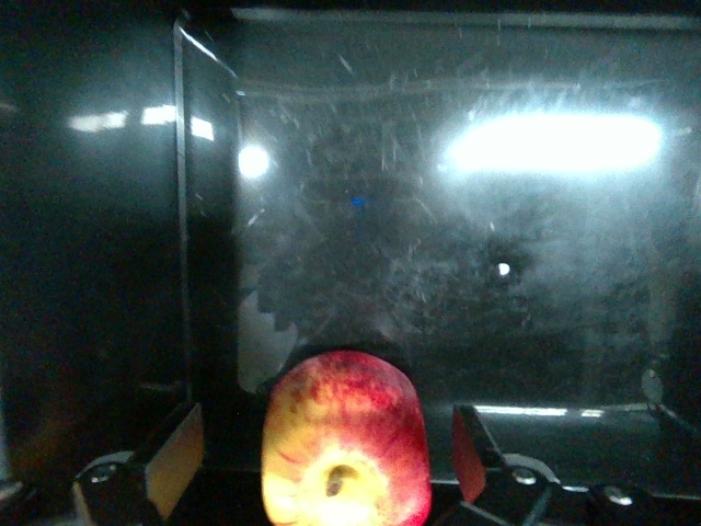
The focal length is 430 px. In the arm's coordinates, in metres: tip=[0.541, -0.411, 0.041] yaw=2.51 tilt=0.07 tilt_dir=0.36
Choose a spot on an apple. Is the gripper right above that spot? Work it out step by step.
Apple: pixel (344, 459)
Where the gripper would land: (327, 428)
Offset right in the image ~ 0.009 m
Offset up in the image ~ 0.001 m
Image right, in the arm's axes = (cos(yaw), sin(yaw)) = (cos(2.51), sin(2.51)) = (-0.807, 0.590)
Image up, in the arm's axes = (-sin(yaw), cos(yaw)) = (-0.590, -0.807)
Move = offset right * image right + offset up * image up = 0.009 * (-0.807, 0.590) + 0.001 * (-0.590, -0.807) = (-0.008, 0.005) m
New position = tip + move = (0.541, -0.411) + (-0.008, 0.005) = (0.533, -0.406) m
Distance to move = sqrt((-0.008)**2 + 0.005**2) = 0.009 m
Lined up (within 0.02 m)? 0.009 < 0.02, so yes
